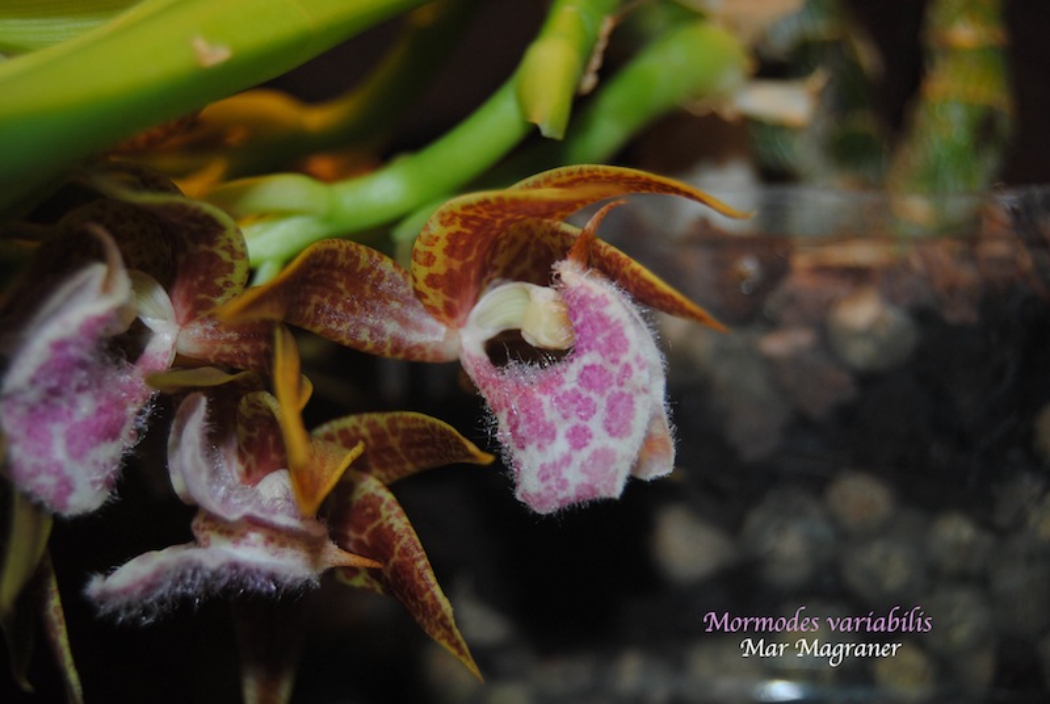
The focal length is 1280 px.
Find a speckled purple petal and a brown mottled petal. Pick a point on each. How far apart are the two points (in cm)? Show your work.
Speckled purple petal: at (223, 529), depth ≈ 9.8 cm
Brown mottled petal: at (499, 210), depth ≈ 9.9 cm
Offset across the image ≈ 3.2 cm
Depth offset = 9.9 - 9.8 = 0.1 cm
Total distance = sqrt(offset across the image^2 + depth offset^2) = sqrt(3.2^2 + 0.1^2) = 3.2 cm
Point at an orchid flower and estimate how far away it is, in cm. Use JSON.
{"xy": [526, 296], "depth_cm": 10.6}
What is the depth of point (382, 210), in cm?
11.9
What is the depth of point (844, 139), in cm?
18.8
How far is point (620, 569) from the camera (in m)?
0.15
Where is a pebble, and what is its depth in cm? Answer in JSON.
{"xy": [788, 537], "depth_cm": 15.3}
